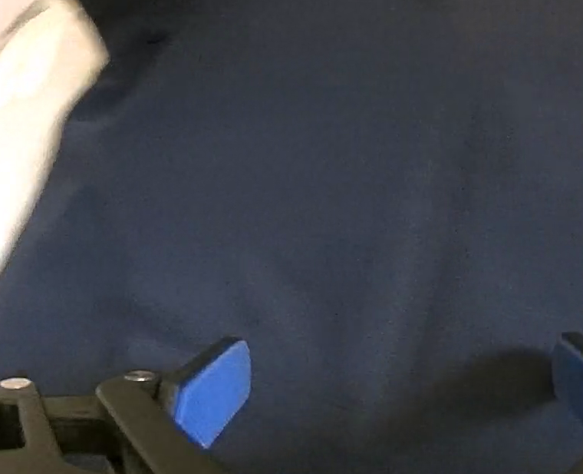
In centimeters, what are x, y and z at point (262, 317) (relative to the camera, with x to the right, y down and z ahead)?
(-1.1, 3.0, 21.0)

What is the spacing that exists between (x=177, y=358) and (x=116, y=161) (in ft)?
0.41

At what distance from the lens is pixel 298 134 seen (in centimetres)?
24.4

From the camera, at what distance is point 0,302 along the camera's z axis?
0.971ft

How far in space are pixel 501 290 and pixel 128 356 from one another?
0.15 m

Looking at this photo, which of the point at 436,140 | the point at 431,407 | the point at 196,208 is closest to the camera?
the point at 431,407

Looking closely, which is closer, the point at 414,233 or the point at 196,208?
the point at 414,233

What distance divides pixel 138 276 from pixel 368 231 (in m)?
0.11

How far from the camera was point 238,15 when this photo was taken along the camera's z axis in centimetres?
30.8

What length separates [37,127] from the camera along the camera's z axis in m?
0.41

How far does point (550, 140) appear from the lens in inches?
7.31

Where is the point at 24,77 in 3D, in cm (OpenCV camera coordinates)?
(-25.6, -14.1, 47.9)

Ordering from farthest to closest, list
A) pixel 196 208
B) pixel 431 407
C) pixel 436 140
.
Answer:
pixel 196 208, pixel 436 140, pixel 431 407

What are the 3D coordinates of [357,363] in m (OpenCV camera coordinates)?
(0.021, 0.042, 0.184)

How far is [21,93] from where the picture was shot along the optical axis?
0.46m

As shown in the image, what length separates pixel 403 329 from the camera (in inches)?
7.16

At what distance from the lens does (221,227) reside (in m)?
0.24

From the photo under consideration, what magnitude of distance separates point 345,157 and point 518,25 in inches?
3.67

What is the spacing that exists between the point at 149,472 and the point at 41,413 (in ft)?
0.08

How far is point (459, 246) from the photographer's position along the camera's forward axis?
0.607ft

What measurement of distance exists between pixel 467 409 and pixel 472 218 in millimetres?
65

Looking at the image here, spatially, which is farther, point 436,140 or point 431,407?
point 436,140

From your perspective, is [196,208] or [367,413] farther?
[196,208]
